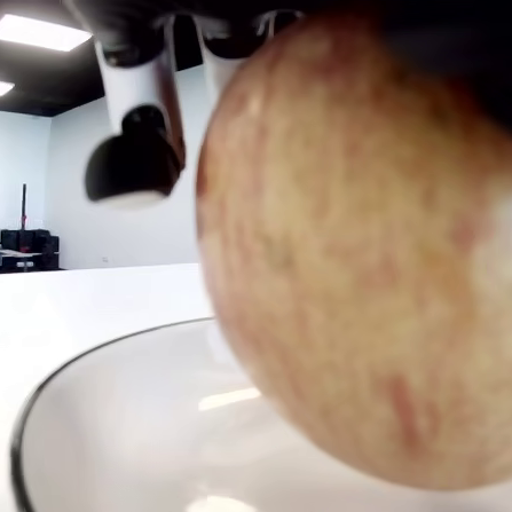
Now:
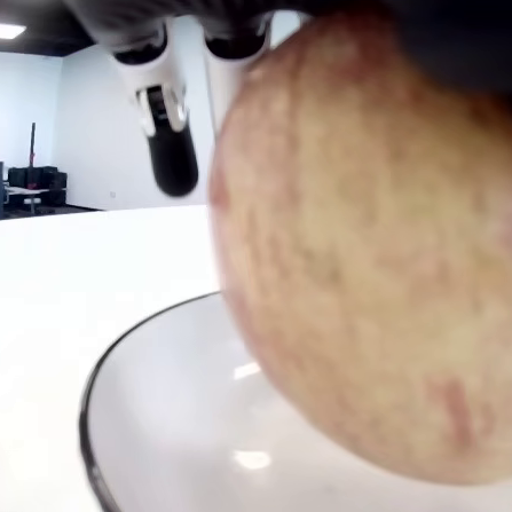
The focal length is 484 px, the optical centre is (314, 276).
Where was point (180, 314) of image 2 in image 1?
[150, 338]
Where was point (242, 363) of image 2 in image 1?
[219, 392]
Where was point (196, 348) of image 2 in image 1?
[167, 374]
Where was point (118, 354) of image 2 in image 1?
[78, 369]
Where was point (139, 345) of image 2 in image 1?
[103, 364]
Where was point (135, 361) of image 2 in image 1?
[98, 380]
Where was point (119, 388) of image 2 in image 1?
[77, 404]
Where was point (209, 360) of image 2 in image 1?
[181, 387]
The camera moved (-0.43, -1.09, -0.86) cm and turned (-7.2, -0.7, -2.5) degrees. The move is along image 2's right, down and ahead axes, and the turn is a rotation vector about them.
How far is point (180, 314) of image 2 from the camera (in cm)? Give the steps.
Same point in image 1: (150, 338)
Lens distortion: too large to triangulate
Depth ~ 12.6 cm
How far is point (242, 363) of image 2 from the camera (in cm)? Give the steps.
Same point in image 1: (219, 392)
Lens distortion: too large to triangulate
Depth ~ 13.6 cm
